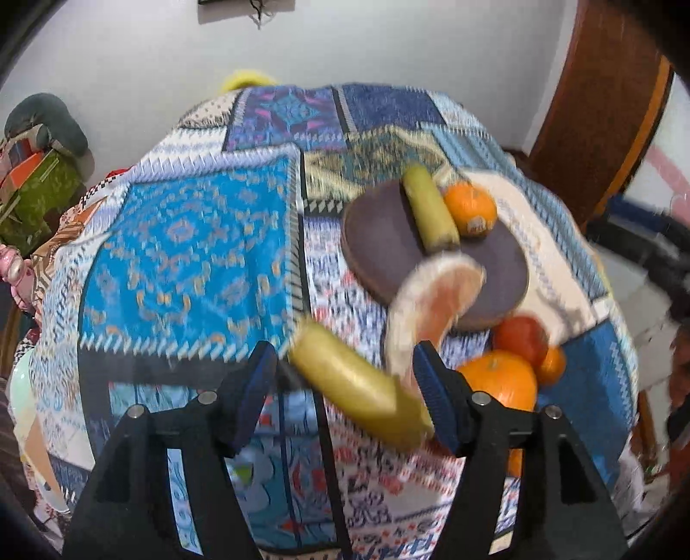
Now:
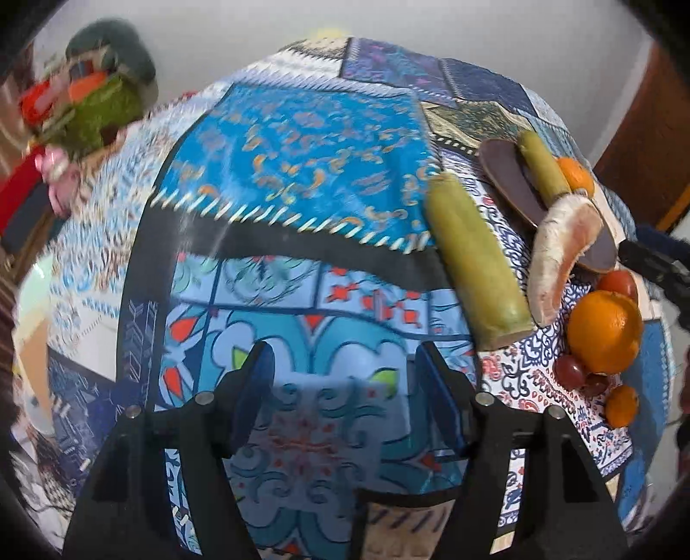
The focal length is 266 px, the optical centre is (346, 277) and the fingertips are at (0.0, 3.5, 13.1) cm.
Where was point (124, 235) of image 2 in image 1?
[71, 371]
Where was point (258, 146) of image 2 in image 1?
[139, 281]
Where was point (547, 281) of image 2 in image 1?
[397, 370]
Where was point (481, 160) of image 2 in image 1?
[344, 230]
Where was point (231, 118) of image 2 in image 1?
[118, 252]
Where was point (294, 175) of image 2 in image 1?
[169, 305]
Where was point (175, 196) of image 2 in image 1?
[93, 339]
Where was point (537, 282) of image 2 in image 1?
[389, 370]
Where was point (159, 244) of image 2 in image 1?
[94, 377]
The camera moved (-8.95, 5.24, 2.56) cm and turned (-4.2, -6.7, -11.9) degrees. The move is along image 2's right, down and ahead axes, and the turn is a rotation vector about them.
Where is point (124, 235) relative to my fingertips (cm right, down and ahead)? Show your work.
In image 1: (71, 371)
Lens distortion: too large to triangulate
Depth by eye: about 13.6 cm
Right of the camera: about -15.5 cm
Down from the camera: about -2.9 cm
From the fingertips = (right, down, depth) - fingertips = (-15.5, -2.9, 13.6) - (0.0, 3.5, 13.1) = (-15.5, -6.4, 0.5) cm
Between the fingers? no
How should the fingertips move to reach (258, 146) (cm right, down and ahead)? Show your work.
In image 1: (139, 281)
Lens distortion: too large to triangulate
Depth by eye: about 17.4 cm
Right of the camera: about -6.5 cm
Down from the camera: about -9.9 cm
From the fingertips = (right, down, depth) - fingertips = (-6.5, -9.9, 17.4) - (0.0, 3.5, 13.1) = (-6.5, -13.4, 4.3) cm
Between the fingers? no
